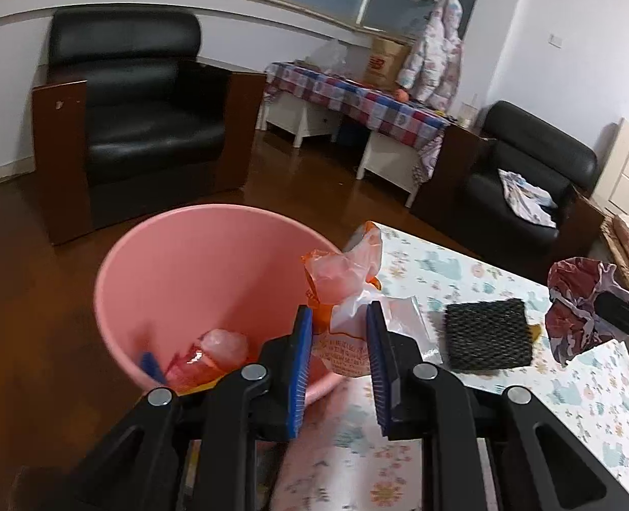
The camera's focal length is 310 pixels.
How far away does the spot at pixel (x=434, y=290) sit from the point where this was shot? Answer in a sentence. Judging by eye, the spot at pixel (x=434, y=290) is 355mm from the camera.
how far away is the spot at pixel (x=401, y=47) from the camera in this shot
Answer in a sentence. The camera sees the spot at pixel (x=401, y=47) at a depth of 1578mm.
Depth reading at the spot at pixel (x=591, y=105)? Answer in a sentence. The z-distance from the camera to the spot at pixel (x=591, y=105) is 1225mm.
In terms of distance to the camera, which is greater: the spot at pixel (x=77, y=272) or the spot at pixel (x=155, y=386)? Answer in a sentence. Of the pair the spot at pixel (x=77, y=272) and the spot at pixel (x=155, y=386), the one farther out is the spot at pixel (x=77, y=272).
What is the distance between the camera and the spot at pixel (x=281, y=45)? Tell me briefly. The spot at pixel (x=281, y=45) is at a depth of 1811mm.
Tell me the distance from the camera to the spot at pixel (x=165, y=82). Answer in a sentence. Judging by eye, the spot at pixel (x=165, y=82) is 1152mm from the camera.
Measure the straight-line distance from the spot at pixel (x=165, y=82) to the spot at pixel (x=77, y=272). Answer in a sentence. The actual distance between the spot at pixel (x=165, y=82) and the spot at pixel (x=77, y=272) is close to 915mm.
